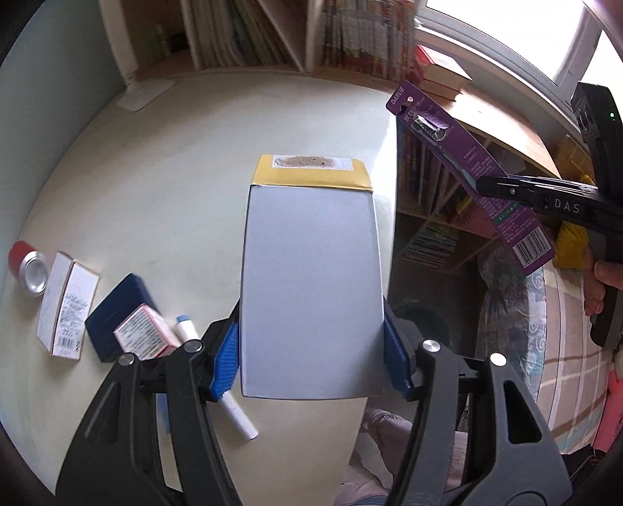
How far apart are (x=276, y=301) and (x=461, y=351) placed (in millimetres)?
1147

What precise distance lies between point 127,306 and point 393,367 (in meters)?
0.212

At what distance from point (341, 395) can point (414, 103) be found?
0.784 ft

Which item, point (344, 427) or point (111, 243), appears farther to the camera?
point (111, 243)

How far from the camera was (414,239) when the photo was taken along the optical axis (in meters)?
0.851

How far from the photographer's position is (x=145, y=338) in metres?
0.136

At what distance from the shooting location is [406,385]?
6.5 centimetres

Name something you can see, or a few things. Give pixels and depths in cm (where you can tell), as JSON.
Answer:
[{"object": "dark blue box", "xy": [120, 315], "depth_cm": 15.8}, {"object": "pack", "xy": [467, 171], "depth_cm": 17.5}, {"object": "pale table", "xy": [155, 187], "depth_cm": 24.3}, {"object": "white box", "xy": [67, 307]}, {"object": "red can", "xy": [29, 268]}, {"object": "pink-white box", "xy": [145, 334], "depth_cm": 13.7}]

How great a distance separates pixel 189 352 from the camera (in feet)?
0.228

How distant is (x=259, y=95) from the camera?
0.333m

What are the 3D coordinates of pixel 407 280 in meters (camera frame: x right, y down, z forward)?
(0.431, 0.162, 1.023)

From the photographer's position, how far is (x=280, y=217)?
104mm

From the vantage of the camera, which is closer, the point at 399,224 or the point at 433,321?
the point at 433,321

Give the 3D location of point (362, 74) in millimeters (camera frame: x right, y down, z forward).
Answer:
(109, -369, 416)

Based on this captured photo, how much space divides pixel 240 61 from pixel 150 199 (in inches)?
14.12

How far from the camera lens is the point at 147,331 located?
13.8 centimetres

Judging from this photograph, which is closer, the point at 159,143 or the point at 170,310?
the point at 170,310

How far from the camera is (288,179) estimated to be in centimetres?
11.1
